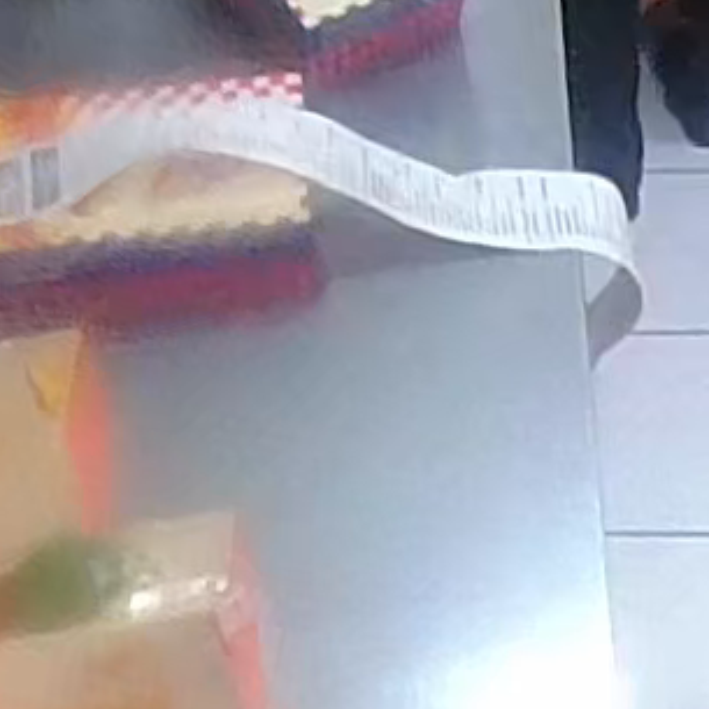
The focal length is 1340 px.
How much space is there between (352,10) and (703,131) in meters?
1.200

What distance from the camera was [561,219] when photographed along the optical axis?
674mm

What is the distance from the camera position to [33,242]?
61.4cm

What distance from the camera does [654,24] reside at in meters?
1.735

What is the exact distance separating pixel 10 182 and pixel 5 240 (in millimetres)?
35

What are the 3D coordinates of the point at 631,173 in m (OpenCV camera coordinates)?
(0.369, -0.242, 1.773)

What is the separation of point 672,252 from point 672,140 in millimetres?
173

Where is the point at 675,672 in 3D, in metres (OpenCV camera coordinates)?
(0.354, 0.352, 1.470)

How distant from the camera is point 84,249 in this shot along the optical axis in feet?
2.014

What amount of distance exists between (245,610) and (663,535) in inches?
41.22

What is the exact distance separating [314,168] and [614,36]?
1.179 metres

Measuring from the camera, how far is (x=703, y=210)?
176.0 centimetres

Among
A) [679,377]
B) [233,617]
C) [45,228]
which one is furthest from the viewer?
[679,377]

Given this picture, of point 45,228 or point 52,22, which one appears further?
point 52,22

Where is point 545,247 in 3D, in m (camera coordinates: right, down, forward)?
(0.095, -0.054, 0.668)

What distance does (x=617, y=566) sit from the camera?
1465 mm

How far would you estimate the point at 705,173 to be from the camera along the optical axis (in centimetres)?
179.1

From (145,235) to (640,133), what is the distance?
1269 millimetres

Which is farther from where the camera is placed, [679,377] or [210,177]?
[679,377]

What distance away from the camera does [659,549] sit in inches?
57.93

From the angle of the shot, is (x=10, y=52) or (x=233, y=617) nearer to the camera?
(x=233, y=617)

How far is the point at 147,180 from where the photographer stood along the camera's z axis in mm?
616

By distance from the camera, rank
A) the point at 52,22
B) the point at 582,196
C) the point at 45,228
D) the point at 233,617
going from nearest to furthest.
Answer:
the point at 233,617
the point at 45,228
the point at 582,196
the point at 52,22
